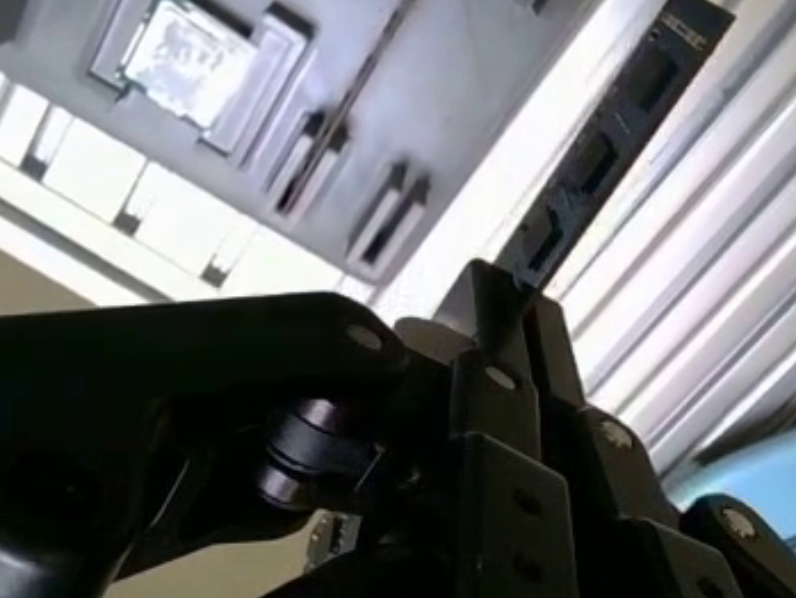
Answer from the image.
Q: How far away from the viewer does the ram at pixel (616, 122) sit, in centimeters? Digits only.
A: 14.3
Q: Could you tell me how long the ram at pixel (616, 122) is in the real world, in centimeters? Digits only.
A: 5.2
